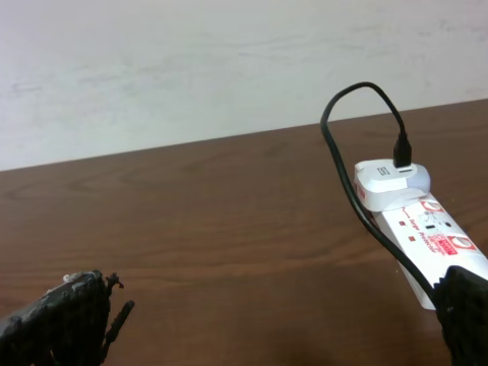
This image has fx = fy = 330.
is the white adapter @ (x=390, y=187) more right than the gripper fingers yes
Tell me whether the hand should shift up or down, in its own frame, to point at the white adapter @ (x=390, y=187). down
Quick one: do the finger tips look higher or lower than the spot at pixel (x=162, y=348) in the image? higher
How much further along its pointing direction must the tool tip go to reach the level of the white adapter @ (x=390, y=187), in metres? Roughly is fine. 0.22 m
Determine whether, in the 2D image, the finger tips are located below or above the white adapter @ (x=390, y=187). below
